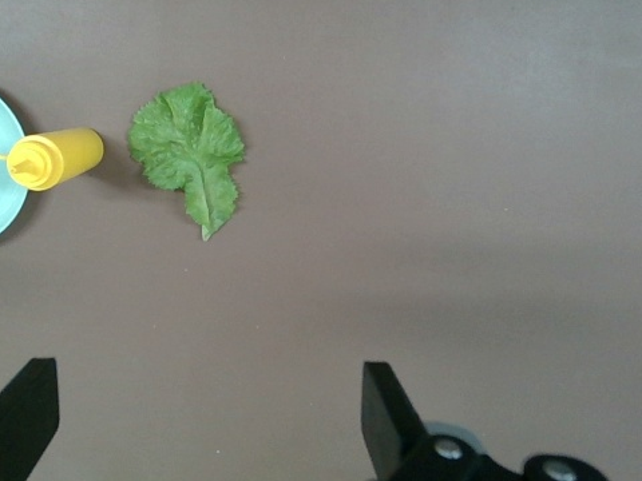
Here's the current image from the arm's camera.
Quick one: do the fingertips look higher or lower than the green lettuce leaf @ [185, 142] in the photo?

lower

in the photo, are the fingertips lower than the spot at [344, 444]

no

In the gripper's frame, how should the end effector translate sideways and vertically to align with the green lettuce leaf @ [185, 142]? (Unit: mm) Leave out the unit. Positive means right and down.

-55, -60

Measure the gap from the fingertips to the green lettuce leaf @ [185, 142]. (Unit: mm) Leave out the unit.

417

